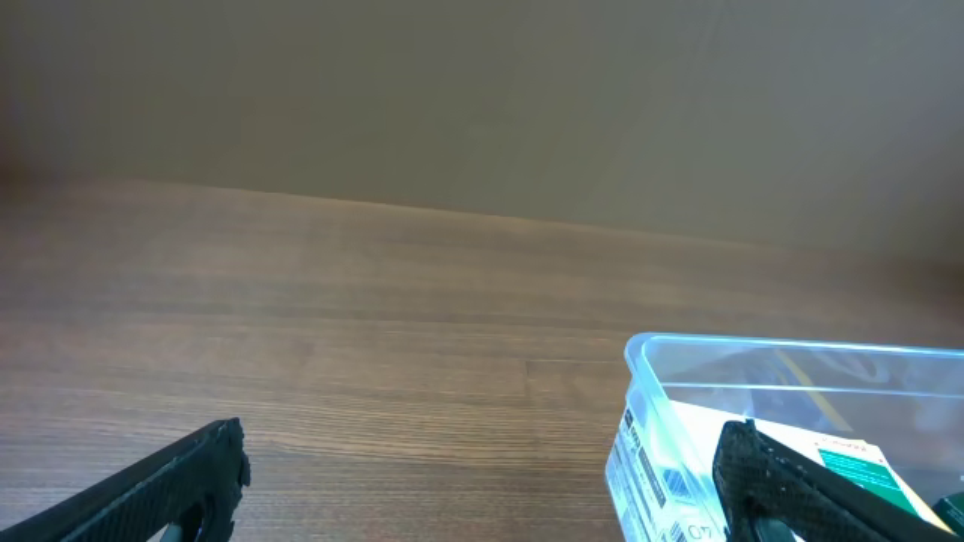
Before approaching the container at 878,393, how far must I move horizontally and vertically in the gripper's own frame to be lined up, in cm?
Right by 24.6 cm and down by 12.8 cm

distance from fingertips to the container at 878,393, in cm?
Approximately 32.4 cm

